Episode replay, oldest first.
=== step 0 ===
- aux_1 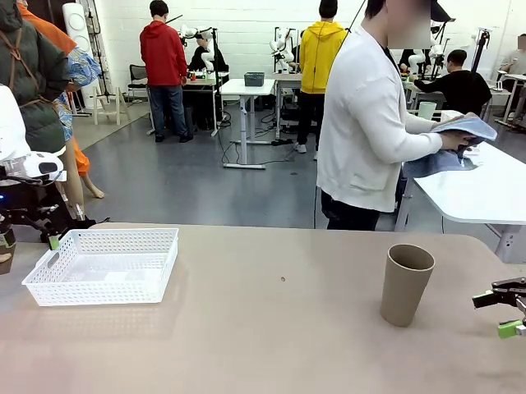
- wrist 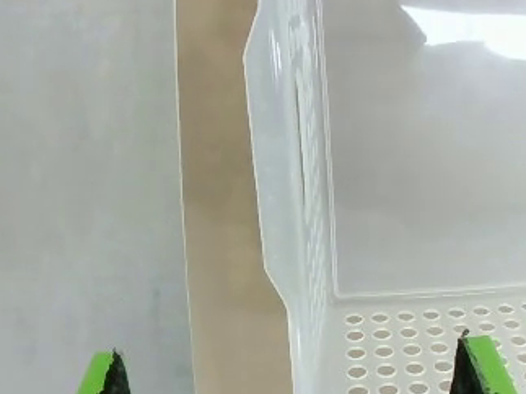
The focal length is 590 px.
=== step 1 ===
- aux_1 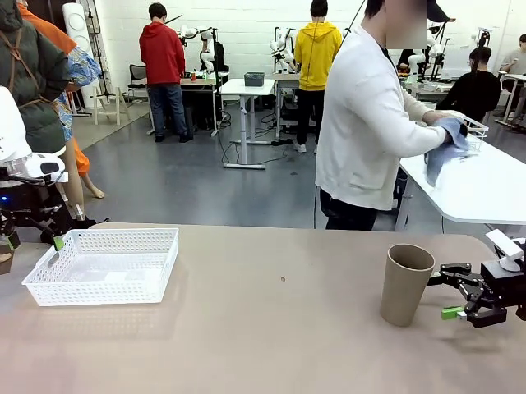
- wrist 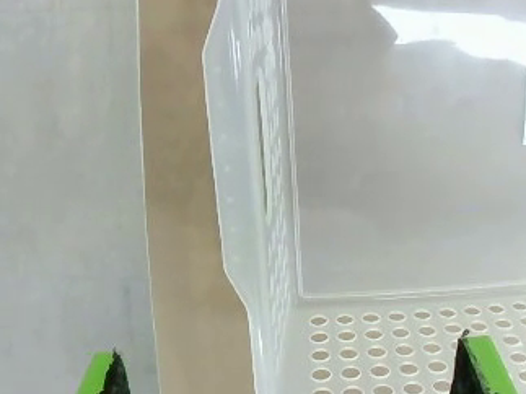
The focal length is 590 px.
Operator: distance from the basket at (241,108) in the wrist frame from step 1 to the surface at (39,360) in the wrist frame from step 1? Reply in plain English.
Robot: I'd say 134.3 cm.
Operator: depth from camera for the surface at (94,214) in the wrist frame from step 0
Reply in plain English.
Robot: Close to 108.9 cm.
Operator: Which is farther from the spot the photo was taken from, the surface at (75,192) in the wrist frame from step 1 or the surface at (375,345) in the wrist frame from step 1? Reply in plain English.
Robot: The surface at (75,192) in the wrist frame from step 1 is the more distant one.
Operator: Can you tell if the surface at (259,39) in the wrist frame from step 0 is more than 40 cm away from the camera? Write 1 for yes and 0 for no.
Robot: 0
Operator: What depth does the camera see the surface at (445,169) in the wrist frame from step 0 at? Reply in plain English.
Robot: It's about 24.9 cm away.
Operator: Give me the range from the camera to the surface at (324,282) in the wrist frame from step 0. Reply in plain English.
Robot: Maybe 26.3 cm.
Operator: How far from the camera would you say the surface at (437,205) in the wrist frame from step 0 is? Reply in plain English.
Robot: Approximately 25.6 cm.
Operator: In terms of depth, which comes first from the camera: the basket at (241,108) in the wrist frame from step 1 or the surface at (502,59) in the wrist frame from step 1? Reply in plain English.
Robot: The basket at (241,108) in the wrist frame from step 1 is in front.
